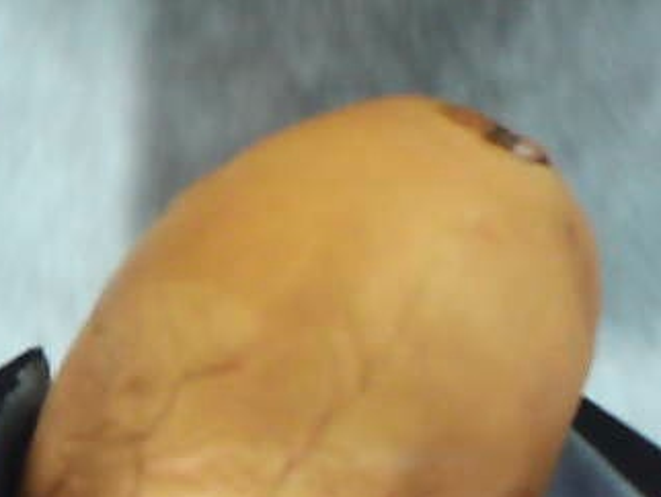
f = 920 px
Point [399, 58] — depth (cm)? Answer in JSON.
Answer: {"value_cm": 12.7}
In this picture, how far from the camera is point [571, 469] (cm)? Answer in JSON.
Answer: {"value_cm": 10.8}
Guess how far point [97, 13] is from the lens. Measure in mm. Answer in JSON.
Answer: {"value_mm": 131}
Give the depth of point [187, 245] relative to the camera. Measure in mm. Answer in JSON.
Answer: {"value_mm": 91}
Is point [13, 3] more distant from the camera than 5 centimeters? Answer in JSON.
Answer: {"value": true}
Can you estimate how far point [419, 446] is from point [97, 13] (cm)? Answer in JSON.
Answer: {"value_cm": 8.1}
